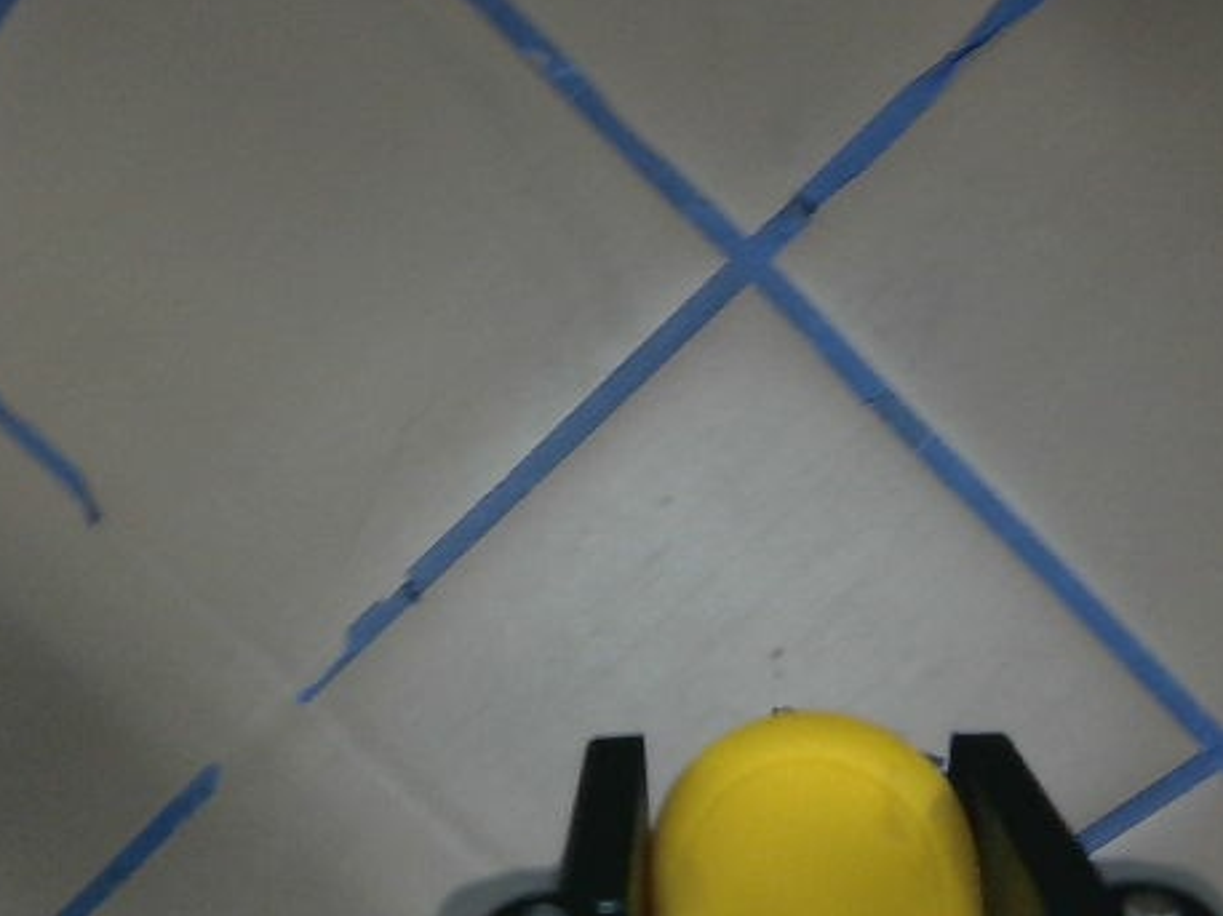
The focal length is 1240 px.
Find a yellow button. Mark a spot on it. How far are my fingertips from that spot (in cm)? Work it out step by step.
Where the fingertips would meet: pixel (801, 819), depth ≈ 16.0 cm
Yellow button: pixel (813, 869), depth ≈ 13.6 cm
Forward = object depth - fingertip depth = 13.6 - 16.0 = -2.4 cm
Right of the fingertips ≈ 0.0 cm
Down from the fingertips ≈ -0.3 cm
Straight-line distance = sqrt(forward^2 + right^2 + down^2) = sqrt((-2.4)^2 + 0.0^2 + (-0.3)^2) = 2.4 cm
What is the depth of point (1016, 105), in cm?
36.4
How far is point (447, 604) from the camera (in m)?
0.408
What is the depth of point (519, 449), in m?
0.393
